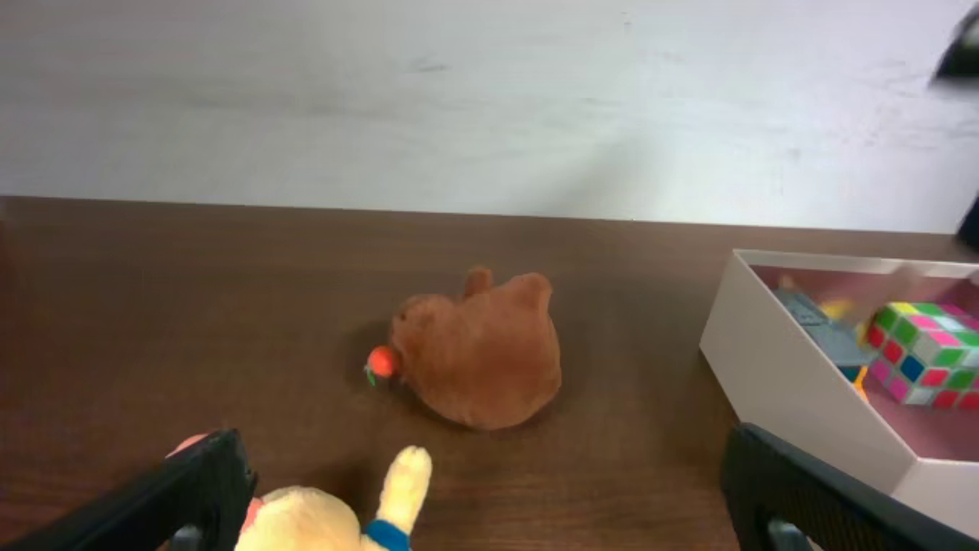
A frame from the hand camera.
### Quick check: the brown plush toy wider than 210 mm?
no

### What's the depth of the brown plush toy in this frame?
Approximately 297 mm.

